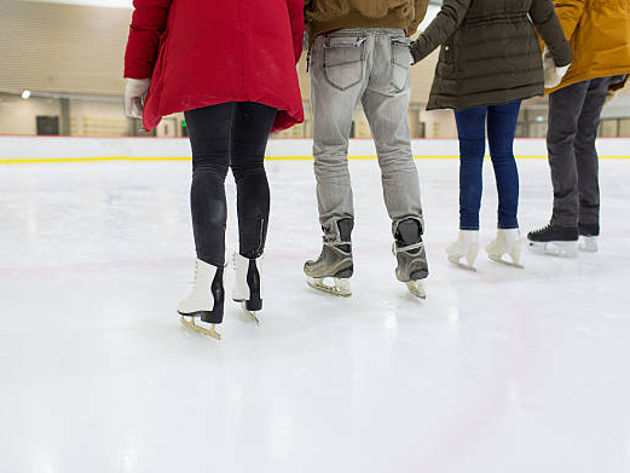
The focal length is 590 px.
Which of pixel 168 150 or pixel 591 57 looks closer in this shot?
pixel 591 57

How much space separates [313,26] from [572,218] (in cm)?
126

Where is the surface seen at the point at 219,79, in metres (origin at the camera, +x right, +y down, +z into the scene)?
(-0.19, -0.32, 1.21)

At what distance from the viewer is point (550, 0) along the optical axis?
1.88 meters

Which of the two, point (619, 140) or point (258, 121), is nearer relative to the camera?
point (258, 121)

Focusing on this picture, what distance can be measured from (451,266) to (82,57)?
13568mm

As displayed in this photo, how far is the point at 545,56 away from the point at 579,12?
0.87 feet

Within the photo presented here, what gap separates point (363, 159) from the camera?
1182 centimetres

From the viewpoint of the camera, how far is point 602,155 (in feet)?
36.5

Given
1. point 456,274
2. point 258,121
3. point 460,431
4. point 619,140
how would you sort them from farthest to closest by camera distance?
point 619,140 → point 456,274 → point 258,121 → point 460,431

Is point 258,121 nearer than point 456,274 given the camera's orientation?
Yes

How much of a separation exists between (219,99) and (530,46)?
116cm

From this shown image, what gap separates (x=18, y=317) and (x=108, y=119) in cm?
1339

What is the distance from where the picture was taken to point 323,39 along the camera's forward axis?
1.58 meters

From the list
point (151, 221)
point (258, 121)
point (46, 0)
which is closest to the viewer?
point (258, 121)

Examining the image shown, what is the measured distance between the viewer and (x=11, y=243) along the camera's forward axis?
257 cm

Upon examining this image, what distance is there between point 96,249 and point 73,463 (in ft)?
5.71

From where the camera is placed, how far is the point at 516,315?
1.49m

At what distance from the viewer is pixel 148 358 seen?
1214 mm

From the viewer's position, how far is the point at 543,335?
4.34 feet

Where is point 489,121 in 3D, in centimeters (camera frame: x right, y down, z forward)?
(59, -39, 198)

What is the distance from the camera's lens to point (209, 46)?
1.22 metres

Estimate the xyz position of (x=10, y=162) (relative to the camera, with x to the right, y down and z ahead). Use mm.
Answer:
(-4975, -1206, 9874)
